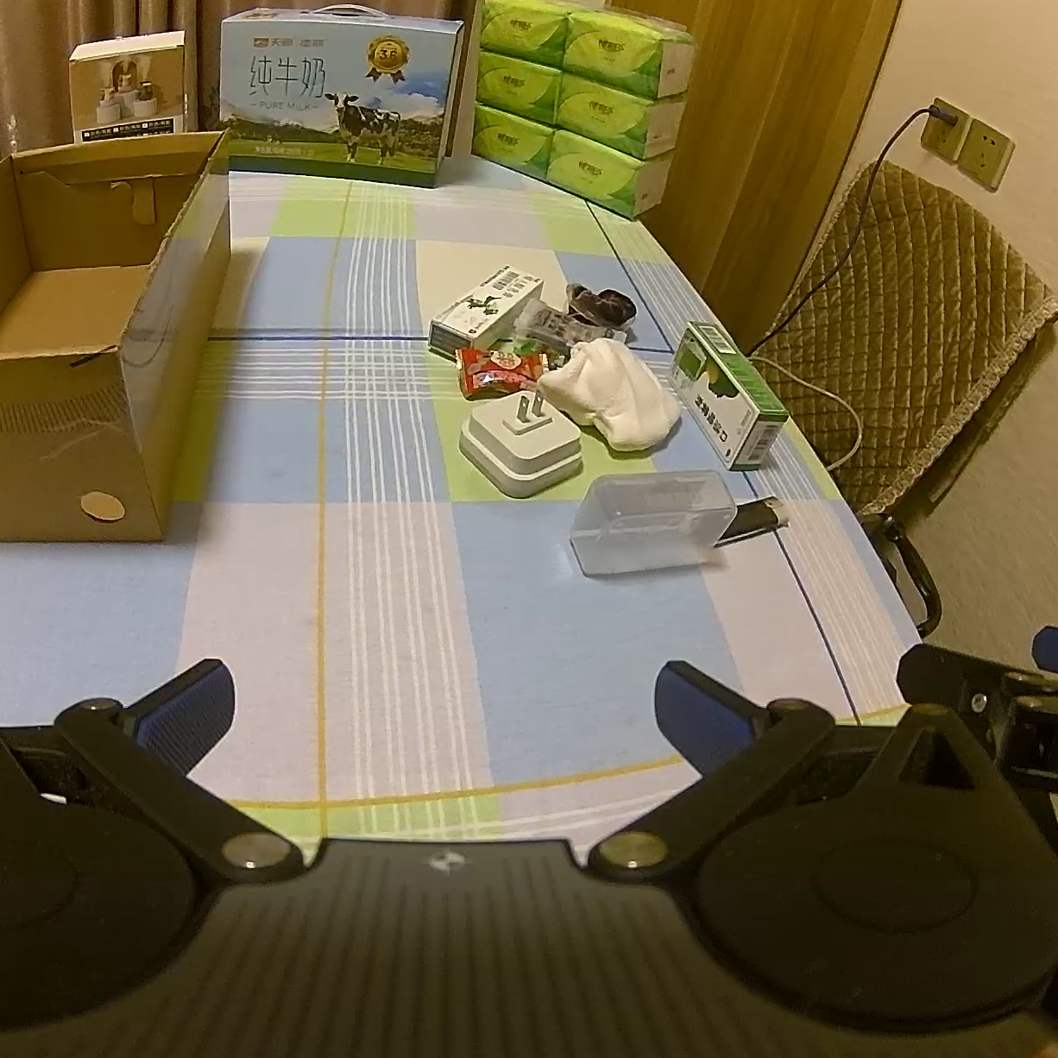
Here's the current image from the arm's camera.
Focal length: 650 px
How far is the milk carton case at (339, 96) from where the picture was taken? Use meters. around 0.625 m
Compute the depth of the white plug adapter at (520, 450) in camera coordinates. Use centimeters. around 38.4 cm
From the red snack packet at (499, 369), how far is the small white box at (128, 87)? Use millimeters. around 541 mm
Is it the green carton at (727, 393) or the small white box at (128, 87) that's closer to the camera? the green carton
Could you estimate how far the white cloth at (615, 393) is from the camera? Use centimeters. around 42.6 cm
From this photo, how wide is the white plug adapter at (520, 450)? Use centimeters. around 7.1 cm
